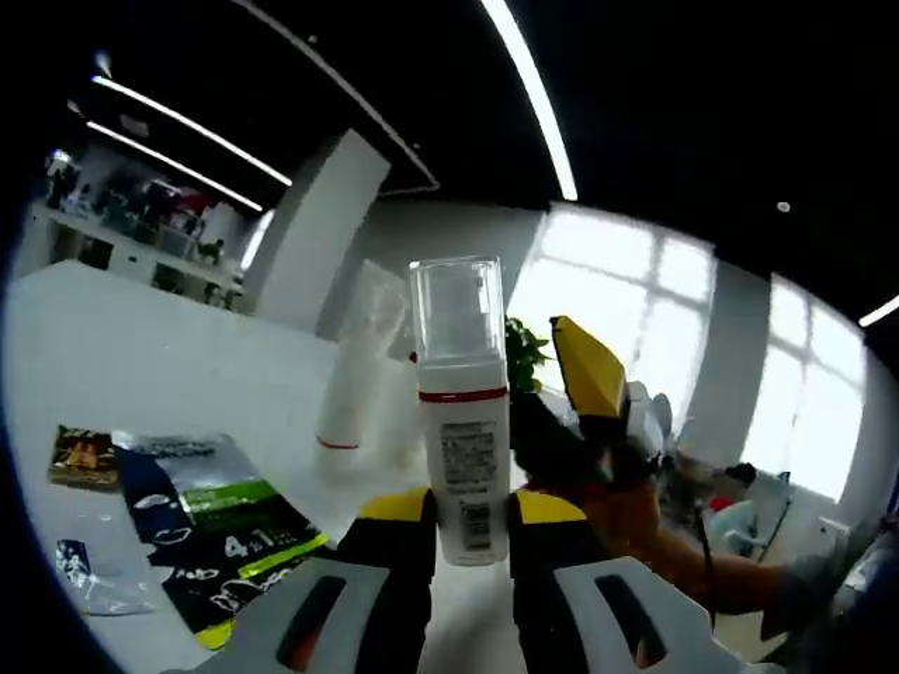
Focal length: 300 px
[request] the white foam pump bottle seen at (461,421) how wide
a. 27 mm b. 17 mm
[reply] a
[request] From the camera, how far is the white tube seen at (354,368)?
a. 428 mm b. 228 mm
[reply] b
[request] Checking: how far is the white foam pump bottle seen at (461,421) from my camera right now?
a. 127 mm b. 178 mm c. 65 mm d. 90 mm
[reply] d
